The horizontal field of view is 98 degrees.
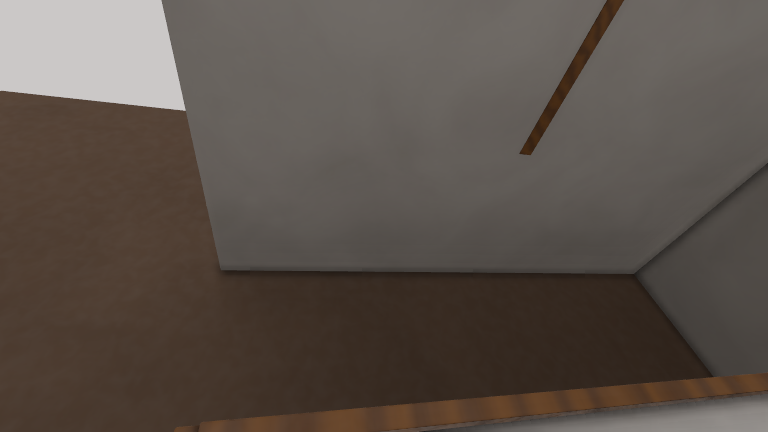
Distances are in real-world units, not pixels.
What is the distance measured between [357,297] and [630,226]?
1.118 meters

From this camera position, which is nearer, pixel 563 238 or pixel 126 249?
pixel 126 249

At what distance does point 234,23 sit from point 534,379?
1.331 m

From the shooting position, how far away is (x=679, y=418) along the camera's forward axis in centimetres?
38.3

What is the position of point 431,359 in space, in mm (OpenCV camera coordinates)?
(159, 480, 1128)

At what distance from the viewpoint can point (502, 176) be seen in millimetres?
1060

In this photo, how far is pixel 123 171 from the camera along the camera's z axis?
144.3 cm

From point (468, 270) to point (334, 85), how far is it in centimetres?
95.5

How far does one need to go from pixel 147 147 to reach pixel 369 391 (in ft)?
4.832

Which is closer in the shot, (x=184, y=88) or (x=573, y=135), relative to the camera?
(x=184, y=88)

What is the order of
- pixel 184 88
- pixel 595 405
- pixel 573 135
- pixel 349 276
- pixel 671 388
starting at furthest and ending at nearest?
pixel 349 276 → pixel 573 135 → pixel 184 88 → pixel 671 388 → pixel 595 405

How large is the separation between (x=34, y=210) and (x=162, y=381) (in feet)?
2.835

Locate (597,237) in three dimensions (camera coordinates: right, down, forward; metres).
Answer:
(0.869, 0.087, 1.373)

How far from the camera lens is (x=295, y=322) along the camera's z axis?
112.3 centimetres

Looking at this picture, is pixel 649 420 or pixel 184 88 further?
pixel 184 88

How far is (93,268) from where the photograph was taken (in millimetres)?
1115

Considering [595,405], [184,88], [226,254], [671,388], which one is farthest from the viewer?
[226,254]

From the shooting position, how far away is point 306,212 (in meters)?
1.058

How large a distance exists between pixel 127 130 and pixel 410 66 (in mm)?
1565

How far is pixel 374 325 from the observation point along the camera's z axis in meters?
1.173

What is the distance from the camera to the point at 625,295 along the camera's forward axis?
1.524 m

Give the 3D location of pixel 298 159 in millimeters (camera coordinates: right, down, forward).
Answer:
(-232, -153, 914)

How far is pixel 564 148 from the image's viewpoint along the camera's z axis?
3.319ft
